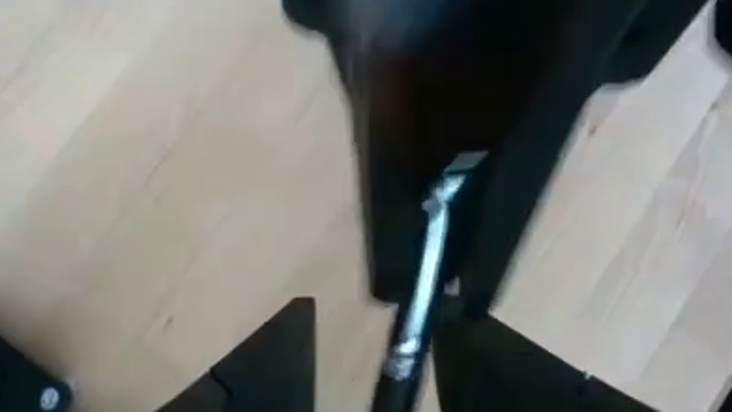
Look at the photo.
Tell me the distance from the camera to the spot at (103, 388). Answer in m. Just the number.
Answer:
0.301
What depth does the camera see the spot at (8, 272) at, in m? Just the number.
Answer:
0.299
So how far away from us is the spot at (285, 60) in this picture, in m? Just the number.
Answer:
0.336
The spot at (613, 152) is how far from the camera, in m? Just the number.
Answer:
0.361
